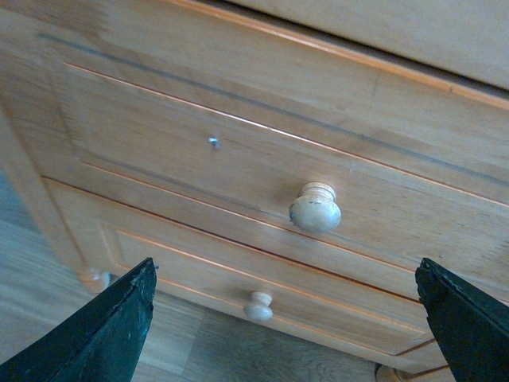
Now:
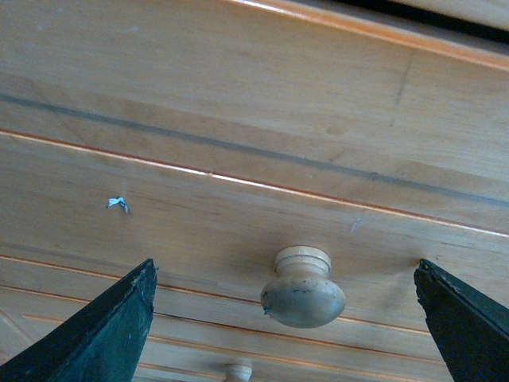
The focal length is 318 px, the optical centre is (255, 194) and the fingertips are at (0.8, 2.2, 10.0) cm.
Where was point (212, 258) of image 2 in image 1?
[261, 187]
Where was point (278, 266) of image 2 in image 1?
[302, 193]
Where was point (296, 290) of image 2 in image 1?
[311, 202]
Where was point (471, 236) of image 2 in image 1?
[422, 184]
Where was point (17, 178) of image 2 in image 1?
[158, 122]
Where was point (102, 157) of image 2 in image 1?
[211, 112]
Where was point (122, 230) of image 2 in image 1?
[209, 161]
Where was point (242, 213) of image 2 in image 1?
[284, 155]
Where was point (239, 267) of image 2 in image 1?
[277, 196]
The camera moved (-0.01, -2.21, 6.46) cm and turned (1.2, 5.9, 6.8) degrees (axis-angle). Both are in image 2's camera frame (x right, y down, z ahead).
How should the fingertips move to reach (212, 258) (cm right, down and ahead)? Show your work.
Same point in image 1: (261, 187)
Lens distortion: small
Corrected for the turn = (261, 187) rotated by (-1.2, -5.9, -6.8) degrees = (228, 195)
Shift in y = 195 - 258 = -63 px
Pixels from centre = 195 - 194 = 1 px
Depth = (focal length * move down - pixels from centre * move ahead) / shift = (318 * (-2.21) - 1 * 6.46) / (-63) = (-702.78 - 6.46) / (-63) = -709.24 / (-63) = 11.3 cm
Right of the camera = (x - centre x) * depth / focal length = (212 - 255) * 11.3 / 318 = -1.5 cm
Down from the camera = (y - centre y) * depth / focal length = (258 - 194) * 11.3 / 318 = 2.3 cm
From the fingertips = (right, down, depth) - fingertips = (-1.5, 2.3, 11.3) - (0.8, 2.2, 10.0) = (-2.3, 0.1, 1.3) cm
Between the fingers? maybe
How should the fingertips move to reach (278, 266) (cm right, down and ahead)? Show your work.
Same point in image 1: (302, 193)
Lens distortion: small
Corrected for the turn = (302, 193) rotated by (-1.2, -5.9, -6.8) degrees = (269, 196)
Shift in y = 196 - 266 = -70 px
Pixels from centre = 196 - 194 = 2 px
Depth = (focal length * move down - pixels from centre * move ahead) / shift = (318 * (-2.21) - 2 * 6.46) / (-70) = (-702.78 - 12.92) / (-70) = -715.7 / (-70) = 10.2 cm
Right of the camera = (x - centre x) * depth / focal length = (278 - 255) * 10.2 / 318 = 0.7 cm
Down from the camera = (y - centre y) * depth / focal length = (266 - 194) * 10.2 / 318 = 2.3 cm
From the fingertips = (right, down, depth) - fingertips = (0.7, 2.3, 10.2) - (0.8, 2.2, 10.0) = (-0.1, 0.1, 0.2) cm
Between the fingers? yes
